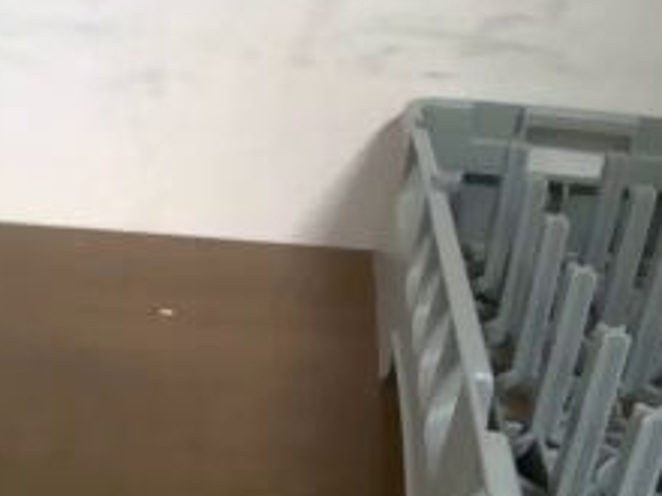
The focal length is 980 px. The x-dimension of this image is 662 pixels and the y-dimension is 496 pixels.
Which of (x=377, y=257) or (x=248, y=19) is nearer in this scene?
(x=248, y=19)

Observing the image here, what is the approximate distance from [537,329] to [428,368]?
0.149m

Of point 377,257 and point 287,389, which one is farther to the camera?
point 377,257

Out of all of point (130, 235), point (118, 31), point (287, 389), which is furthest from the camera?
point (130, 235)

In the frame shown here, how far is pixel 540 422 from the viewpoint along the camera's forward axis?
422 millimetres

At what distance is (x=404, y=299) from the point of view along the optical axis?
1.426 ft

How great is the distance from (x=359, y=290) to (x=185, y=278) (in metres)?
0.101

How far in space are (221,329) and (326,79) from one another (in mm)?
163

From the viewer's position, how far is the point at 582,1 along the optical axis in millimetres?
564

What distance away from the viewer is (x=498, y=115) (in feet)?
1.887

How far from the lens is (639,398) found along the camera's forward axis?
476 millimetres

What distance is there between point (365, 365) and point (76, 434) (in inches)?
6.01

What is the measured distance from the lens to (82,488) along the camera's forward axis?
379 millimetres

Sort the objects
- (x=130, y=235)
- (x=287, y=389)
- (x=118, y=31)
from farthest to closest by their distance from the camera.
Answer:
(x=130, y=235) > (x=118, y=31) > (x=287, y=389)

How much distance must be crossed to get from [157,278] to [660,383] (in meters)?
0.276

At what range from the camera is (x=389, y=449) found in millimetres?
427

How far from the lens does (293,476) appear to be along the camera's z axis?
401 millimetres

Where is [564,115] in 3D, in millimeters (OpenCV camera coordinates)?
(132, -74, 582)

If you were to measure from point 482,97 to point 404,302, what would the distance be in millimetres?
195

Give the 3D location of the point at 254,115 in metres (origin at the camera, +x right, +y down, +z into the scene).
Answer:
(-0.046, -0.076, 0.584)

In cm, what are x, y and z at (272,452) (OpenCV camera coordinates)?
(-2.6, 8.9, 41.5)

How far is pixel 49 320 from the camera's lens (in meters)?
0.501

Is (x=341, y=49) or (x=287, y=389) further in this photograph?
(x=341, y=49)
